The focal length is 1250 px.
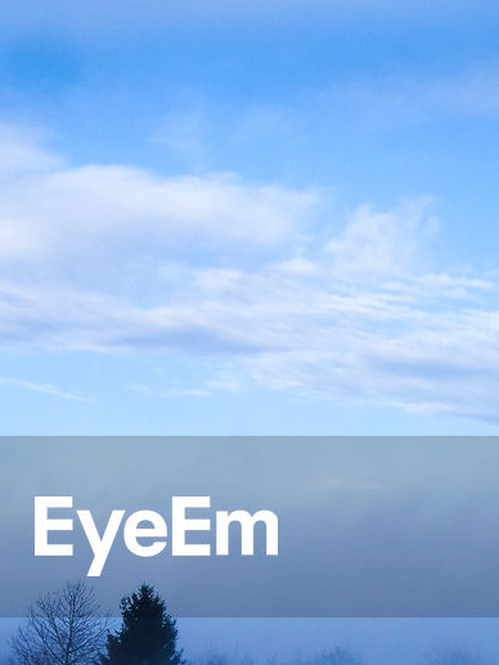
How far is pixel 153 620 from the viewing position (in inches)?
2430

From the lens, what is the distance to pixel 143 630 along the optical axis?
202 ft

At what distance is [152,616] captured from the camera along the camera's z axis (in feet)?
203

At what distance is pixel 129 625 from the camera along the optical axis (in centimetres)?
6172
